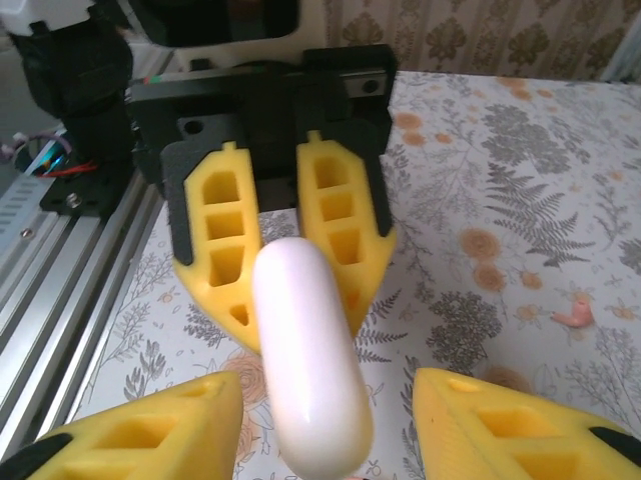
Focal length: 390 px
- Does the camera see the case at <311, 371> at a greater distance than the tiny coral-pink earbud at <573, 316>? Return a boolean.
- False
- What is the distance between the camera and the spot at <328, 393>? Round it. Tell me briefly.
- Somewhere near 8 centimeters.
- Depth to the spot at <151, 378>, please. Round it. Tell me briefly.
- Around 29 centimeters.
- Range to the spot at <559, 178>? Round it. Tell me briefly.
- Roughly 46 centimeters from the viewpoint.
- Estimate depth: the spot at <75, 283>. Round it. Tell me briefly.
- Roughly 34 centimeters from the viewpoint.
